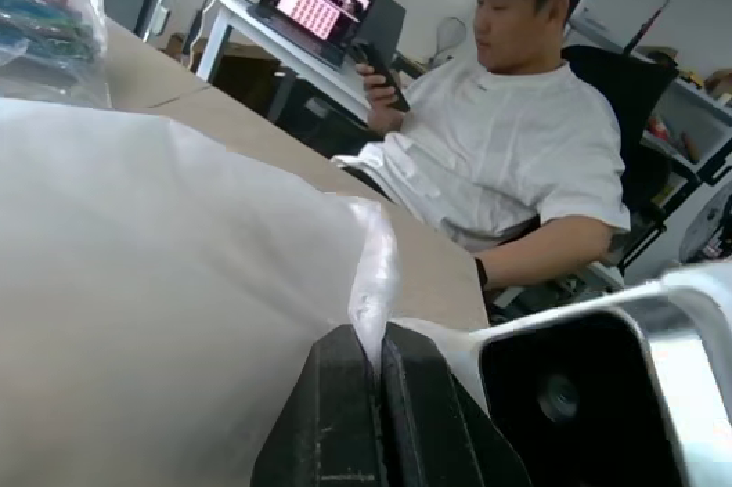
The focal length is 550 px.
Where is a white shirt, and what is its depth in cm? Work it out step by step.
Location: (490, 154)
Opposite edges: (360, 169), (618, 136)
Size in the image = sqrt((618 - 360)**2 + (169 - 136)**2) = 260 px
Physical size ~ 47.8 cm
Depth = focal length * physical size / size in the image = 550 * 47.8 / 260 = 101.1 cm
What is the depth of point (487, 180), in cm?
103.9
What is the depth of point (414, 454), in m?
0.063
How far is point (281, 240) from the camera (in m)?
0.114
